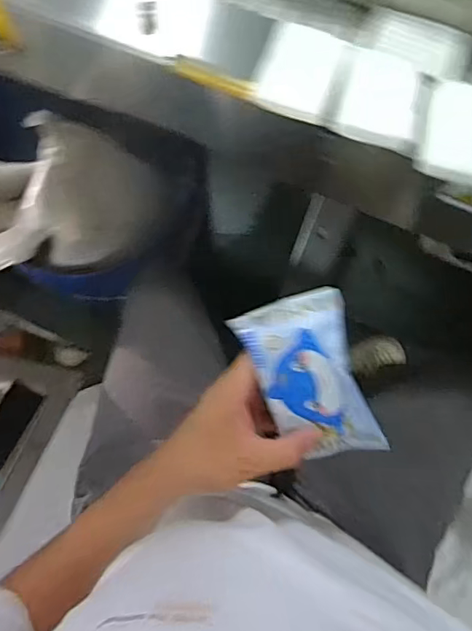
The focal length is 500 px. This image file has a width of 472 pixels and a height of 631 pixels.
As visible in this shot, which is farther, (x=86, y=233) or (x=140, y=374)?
(x=86, y=233)

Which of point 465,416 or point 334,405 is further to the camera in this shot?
point 465,416

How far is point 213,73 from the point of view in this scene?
481 mm

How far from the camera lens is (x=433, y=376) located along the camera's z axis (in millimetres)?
1386

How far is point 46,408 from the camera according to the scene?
99.9 cm

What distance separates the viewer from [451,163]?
0.481 meters

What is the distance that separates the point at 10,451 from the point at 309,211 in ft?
2.819

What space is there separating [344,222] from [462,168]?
0.824 m

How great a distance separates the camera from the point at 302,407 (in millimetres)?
420

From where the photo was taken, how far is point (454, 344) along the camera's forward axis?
4.340ft

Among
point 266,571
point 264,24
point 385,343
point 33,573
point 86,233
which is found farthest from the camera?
point 385,343

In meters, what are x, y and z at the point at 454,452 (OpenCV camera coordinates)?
(0.290, 0.179, 0.706)

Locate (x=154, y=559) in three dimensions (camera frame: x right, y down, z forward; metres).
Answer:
(-0.055, 0.159, 0.347)

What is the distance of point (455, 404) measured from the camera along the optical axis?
70.7cm

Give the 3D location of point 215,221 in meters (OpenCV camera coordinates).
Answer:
(-0.058, -0.266, 1.375)

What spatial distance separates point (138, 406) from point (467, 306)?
927 mm

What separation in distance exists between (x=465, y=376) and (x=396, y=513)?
29.44 inches

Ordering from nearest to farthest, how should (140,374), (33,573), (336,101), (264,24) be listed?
(33,573)
(336,101)
(264,24)
(140,374)

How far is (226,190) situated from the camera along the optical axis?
133.9 centimetres

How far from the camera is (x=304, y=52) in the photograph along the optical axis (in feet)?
1.575

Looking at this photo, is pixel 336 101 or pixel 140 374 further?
pixel 140 374

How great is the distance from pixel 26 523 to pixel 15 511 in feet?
0.104

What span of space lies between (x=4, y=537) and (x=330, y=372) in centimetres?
83.0
